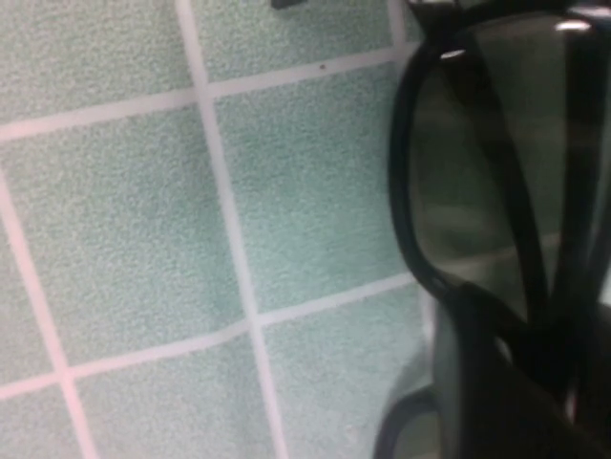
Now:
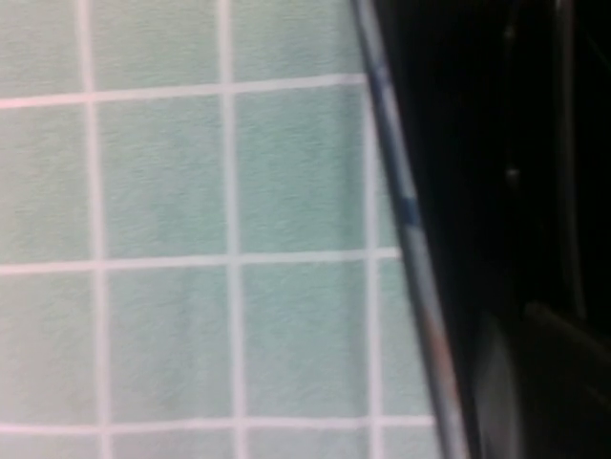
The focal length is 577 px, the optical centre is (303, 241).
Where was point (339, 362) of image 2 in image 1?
out of view
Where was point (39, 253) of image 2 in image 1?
out of view
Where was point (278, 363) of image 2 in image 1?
out of view
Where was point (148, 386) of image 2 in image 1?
out of view
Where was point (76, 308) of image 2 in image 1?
out of view
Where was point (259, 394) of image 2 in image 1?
out of view
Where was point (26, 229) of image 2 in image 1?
out of view
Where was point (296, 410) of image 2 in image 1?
out of view
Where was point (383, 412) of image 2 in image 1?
out of view
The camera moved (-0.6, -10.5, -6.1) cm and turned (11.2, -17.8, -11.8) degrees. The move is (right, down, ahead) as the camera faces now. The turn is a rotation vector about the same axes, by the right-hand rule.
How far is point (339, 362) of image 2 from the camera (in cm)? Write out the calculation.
Match in image 1: out of view, so can't triangulate
Estimated depth ≈ 16.7 cm
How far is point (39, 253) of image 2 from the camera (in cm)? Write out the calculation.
Match in image 1: out of view, so can't triangulate
Estimated depth ≈ 17.1 cm
